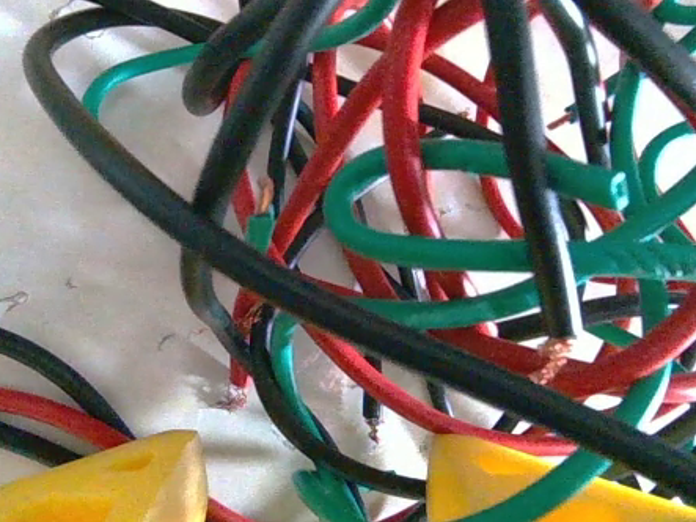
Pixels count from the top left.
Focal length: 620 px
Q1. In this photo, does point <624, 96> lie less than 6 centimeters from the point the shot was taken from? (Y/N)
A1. N

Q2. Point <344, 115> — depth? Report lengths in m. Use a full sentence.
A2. In this image, the depth of point <344, 115> is roughly 0.074 meters.

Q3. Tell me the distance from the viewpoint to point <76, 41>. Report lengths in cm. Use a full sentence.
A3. Point <76, 41> is at a depth of 9.6 centimeters.

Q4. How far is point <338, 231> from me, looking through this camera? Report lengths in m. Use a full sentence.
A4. The camera is separated from point <338, 231> by 0.072 meters.

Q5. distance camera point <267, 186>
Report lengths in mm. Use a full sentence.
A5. The z-distance from the camera to point <267, 186> is 98 millimeters.

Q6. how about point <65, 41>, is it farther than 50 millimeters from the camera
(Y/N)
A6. Y

